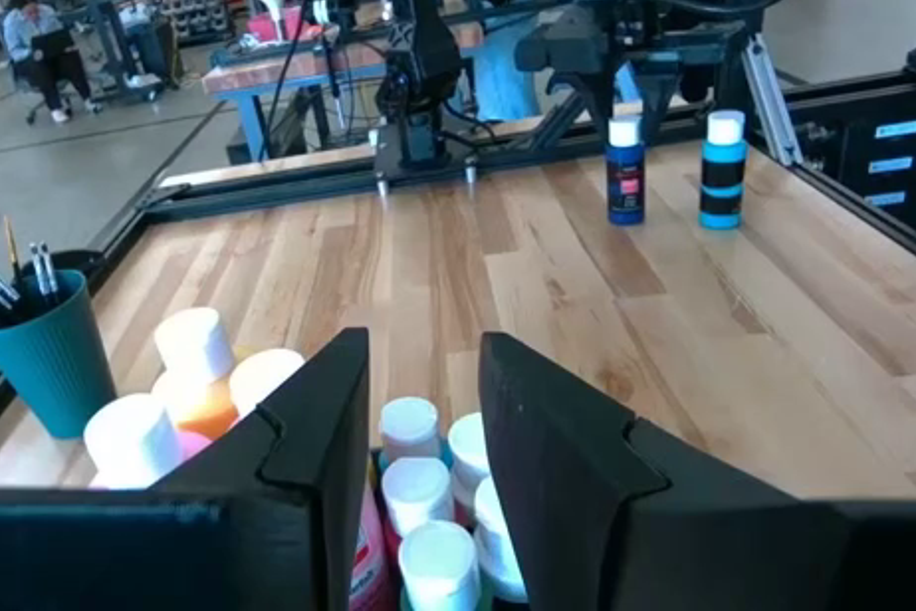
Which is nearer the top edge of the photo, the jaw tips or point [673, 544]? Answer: The jaw tips are nearer the top of the photo than point [673, 544].
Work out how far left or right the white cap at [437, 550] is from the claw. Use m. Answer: The side-to-side move that centers the gripper on the white cap at [437, 550] is 0.013 m right.
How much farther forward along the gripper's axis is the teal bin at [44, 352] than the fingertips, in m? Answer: The axial distance from the jaws to the teal bin at [44, 352] is 0.288 m.
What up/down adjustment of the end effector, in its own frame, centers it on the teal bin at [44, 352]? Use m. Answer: The up/down move of the end effector in its own frame that lines it up with the teal bin at [44, 352] is 0.151 m down.
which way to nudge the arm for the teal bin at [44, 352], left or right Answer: The side of the gripper that the teal bin at [44, 352] is on is the left.
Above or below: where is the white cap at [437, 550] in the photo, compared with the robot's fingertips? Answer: In the photo, the white cap at [437, 550] is below the robot's fingertips.
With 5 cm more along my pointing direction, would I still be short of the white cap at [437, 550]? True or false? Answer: true
